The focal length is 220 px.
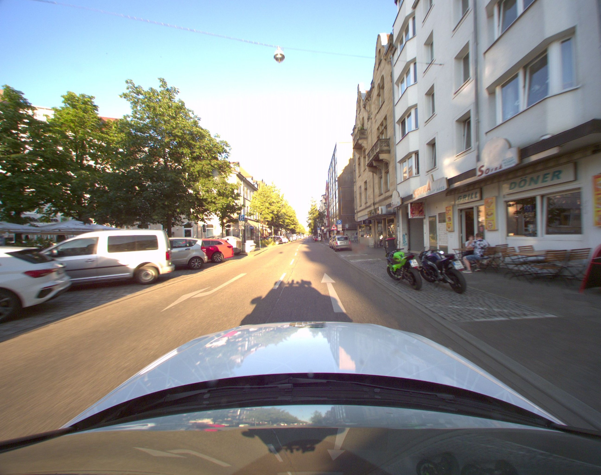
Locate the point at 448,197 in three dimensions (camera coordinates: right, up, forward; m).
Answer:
(7.08, 1.88, 11.11)

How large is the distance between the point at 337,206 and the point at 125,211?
45494mm

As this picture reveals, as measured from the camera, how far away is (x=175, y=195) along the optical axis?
14079 millimetres

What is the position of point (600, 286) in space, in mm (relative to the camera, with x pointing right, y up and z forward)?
(6758, -1144, 5145)

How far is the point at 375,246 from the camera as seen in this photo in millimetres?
23205

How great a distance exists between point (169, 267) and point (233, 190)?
29.3 feet

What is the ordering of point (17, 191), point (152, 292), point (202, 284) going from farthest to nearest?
point (17, 191) > point (202, 284) > point (152, 292)

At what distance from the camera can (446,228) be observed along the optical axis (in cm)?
1137

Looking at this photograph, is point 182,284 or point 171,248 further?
point 171,248

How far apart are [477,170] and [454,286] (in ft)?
14.5

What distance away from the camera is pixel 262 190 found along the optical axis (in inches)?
1613

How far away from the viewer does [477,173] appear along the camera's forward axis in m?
7.57

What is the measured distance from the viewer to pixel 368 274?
8919 millimetres

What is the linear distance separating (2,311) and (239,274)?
240 inches

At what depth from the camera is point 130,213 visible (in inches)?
508

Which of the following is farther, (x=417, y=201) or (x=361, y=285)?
(x=417, y=201)

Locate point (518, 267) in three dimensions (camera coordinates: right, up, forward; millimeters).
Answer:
(5957, -853, 6273)

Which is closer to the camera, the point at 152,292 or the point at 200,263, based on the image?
the point at 152,292

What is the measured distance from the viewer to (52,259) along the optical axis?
5.10 metres

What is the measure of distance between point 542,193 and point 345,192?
45972 millimetres

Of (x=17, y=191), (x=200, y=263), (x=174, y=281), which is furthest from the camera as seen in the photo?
(x=17, y=191)

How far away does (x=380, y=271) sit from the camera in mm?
9443

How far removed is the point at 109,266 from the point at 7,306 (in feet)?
9.23
